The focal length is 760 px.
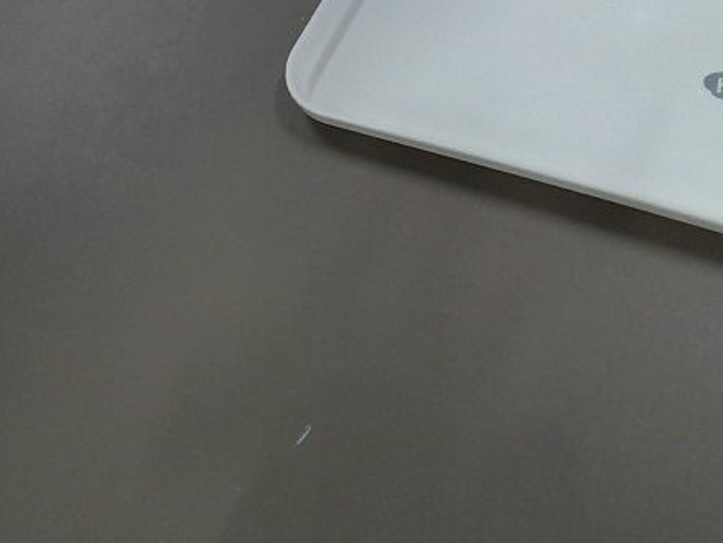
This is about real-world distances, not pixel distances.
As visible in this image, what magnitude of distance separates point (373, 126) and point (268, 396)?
0.440 feet

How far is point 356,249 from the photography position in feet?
1.113

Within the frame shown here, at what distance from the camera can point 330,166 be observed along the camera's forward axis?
362 millimetres

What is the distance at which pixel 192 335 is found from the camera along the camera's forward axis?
1.092ft

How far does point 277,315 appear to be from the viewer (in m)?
0.331

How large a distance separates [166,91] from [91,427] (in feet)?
0.591

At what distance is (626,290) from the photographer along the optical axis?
31.2 cm

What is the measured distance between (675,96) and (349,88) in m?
0.151

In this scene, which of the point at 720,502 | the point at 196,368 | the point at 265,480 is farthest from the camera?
the point at 196,368

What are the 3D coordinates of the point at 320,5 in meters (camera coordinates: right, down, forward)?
(-0.022, -0.141, 0.400)

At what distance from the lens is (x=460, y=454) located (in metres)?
0.294

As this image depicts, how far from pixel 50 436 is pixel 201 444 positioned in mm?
68

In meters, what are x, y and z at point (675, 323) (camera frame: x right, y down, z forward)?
(0.121, 0.020, 0.303)

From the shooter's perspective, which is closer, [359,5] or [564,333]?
[564,333]

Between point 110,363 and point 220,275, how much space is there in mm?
61

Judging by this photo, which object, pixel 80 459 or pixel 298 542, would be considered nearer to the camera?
pixel 298 542

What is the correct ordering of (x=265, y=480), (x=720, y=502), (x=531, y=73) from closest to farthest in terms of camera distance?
(x=720, y=502) → (x=265, y=480) → (x=531, y=73)

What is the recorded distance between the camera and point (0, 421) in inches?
12.94

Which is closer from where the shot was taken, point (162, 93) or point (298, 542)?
point (298, 542)

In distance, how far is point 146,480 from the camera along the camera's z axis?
307 millimetres

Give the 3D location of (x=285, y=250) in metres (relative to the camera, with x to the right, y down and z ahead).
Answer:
(-0.035, -0.009, 0.345)

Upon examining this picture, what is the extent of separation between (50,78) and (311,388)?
243 mm

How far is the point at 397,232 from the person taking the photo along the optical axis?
0.340 meters
